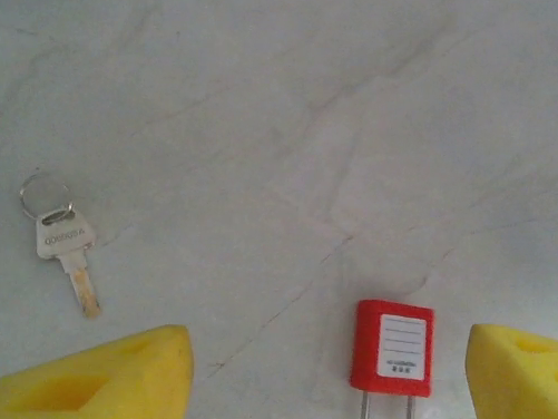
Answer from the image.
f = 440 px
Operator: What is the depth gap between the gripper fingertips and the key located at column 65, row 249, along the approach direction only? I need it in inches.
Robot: 3.9 in from the fingertips.
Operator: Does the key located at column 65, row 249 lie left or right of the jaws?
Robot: left
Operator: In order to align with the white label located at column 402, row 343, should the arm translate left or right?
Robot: Right for the white label located at column 402, row 343.
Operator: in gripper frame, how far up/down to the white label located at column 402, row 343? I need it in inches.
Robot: You'd move 4.0 in down.
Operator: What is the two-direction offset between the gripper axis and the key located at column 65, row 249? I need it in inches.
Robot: The gripper should go 4.7 in left and 1.7 in down.
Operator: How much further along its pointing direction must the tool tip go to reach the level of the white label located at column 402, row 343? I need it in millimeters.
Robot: Still 99 mm.
